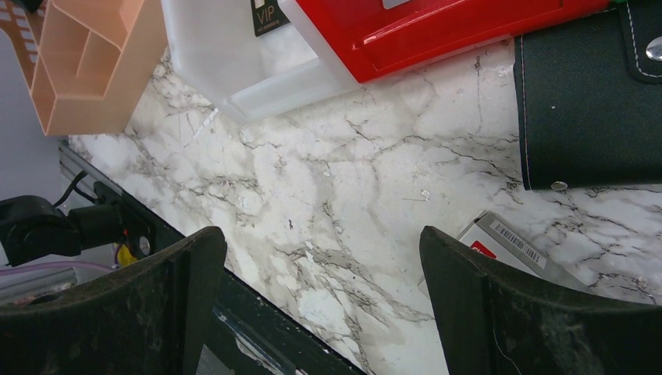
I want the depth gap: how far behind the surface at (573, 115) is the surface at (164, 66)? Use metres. about 0.24 metres
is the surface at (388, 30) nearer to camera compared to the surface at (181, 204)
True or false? true
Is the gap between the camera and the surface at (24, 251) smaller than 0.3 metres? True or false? false
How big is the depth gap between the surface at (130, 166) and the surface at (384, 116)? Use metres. about 0.26 metres
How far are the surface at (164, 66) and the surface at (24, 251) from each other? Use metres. about 0.29 metres
